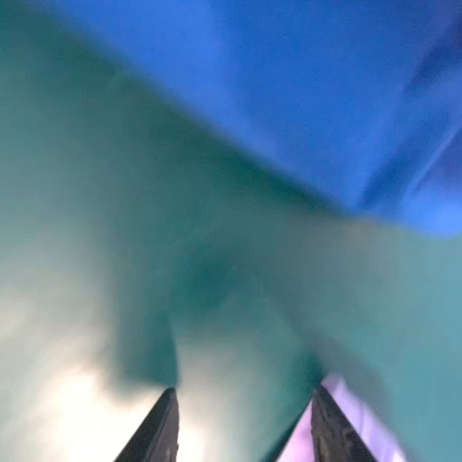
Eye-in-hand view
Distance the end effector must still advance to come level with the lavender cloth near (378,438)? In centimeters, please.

Roughly 1.3 cm.

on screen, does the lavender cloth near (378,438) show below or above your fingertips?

In the picture, the lavender cloth near (378,438) is below the fingertips.

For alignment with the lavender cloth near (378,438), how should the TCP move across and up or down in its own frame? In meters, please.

The gripper should go 0.063 m to the right and 0.051 m down.

